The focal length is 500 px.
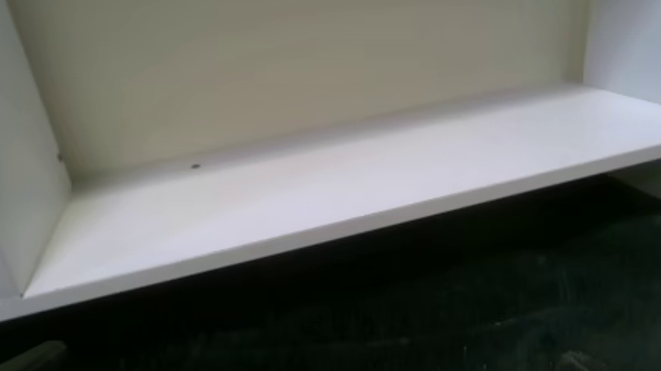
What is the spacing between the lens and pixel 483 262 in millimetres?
390

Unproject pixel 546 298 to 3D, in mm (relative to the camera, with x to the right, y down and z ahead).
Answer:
(149, 79, 344)

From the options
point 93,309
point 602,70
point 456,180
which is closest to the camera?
point 456,180

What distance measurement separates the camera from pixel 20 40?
0.404 metres

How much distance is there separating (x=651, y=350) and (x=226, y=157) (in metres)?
0.351

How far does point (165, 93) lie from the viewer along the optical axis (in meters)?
0.449

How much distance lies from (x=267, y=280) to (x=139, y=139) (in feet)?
0.600

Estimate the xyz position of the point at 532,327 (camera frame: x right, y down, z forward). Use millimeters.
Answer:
(130, 92, 322)

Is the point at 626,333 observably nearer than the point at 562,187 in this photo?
Yes

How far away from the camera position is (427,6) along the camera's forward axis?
0.482m

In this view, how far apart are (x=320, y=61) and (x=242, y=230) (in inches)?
8.41

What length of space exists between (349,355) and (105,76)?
0.313 metres

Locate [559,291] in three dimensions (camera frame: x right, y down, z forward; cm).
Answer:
(16.0, 7.4, 34.9)

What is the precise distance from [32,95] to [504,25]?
443 millimetres

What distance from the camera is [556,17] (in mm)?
523

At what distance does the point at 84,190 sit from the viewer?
17.00 inches

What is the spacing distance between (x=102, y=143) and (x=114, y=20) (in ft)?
0.363

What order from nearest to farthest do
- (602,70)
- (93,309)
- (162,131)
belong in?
(93,309)
(162,131)
(602,70)

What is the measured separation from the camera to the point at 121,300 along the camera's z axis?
1.338 feet

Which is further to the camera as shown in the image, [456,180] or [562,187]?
[562,187]

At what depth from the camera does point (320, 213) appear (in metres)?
0.334

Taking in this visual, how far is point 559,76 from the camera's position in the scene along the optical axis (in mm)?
551
